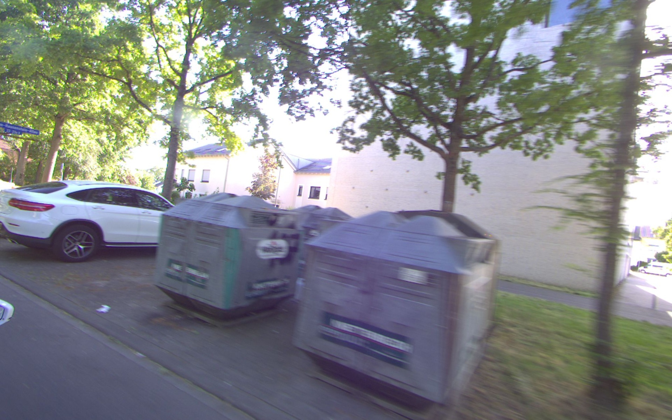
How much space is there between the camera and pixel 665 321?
936 cm

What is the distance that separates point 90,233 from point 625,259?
8.56 metres

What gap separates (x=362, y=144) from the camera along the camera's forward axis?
12.8 metres

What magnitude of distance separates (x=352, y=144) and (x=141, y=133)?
17.6 meters

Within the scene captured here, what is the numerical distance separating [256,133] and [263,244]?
459 inches

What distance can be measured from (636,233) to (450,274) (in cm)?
225

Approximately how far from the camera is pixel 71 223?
6917 millimetres

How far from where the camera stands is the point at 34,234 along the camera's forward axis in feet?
20.6

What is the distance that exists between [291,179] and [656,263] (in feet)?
233

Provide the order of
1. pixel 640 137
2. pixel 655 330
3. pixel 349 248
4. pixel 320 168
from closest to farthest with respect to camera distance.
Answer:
pixel 349 248 < pixel 640 137 < pixel 655 330 < pixel 320 168

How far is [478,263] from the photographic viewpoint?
3.41 meters

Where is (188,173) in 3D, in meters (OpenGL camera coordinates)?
(-18.98, 5.64, -44.10)

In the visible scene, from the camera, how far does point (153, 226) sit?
8.09 meters

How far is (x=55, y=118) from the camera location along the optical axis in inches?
817

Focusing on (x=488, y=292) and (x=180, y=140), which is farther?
(x=180, y=140)

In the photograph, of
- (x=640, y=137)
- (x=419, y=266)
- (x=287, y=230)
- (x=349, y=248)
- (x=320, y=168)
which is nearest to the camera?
(x=419, y=266)

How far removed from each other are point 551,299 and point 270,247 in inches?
382

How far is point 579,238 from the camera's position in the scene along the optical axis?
14.6 metres

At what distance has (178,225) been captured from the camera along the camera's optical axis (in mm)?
4583

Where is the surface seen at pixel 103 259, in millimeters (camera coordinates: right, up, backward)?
(-5011, -822, -7395)

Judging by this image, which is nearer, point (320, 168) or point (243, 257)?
point (243, 257)

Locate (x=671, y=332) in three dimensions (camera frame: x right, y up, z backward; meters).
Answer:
(7.31, -2.38, -7.55)

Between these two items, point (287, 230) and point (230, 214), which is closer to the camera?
point (230, 214)
